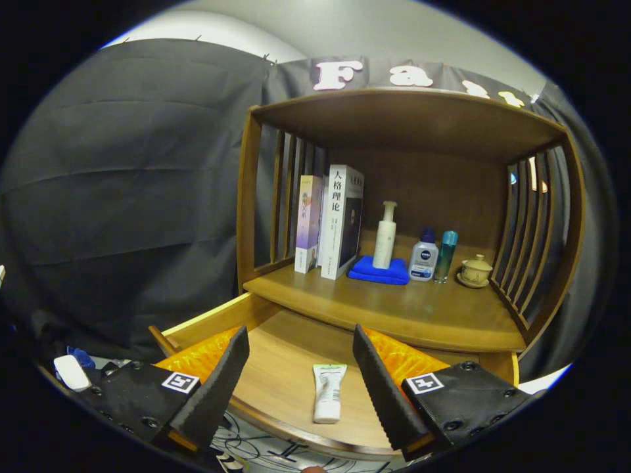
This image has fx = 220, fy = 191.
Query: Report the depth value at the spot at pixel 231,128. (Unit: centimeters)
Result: About 84.2 centimeters from the camera.
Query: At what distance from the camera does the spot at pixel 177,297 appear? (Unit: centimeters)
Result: Roughly 73.2 centimeters.
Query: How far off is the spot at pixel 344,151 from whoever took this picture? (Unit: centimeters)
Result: Looks like 58.3 centimeters.
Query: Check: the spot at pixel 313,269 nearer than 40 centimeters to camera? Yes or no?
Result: No.
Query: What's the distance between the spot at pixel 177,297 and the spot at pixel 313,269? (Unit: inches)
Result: roughly 25.8 inches
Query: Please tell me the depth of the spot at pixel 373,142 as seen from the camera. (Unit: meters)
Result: That's 0.478 meters.
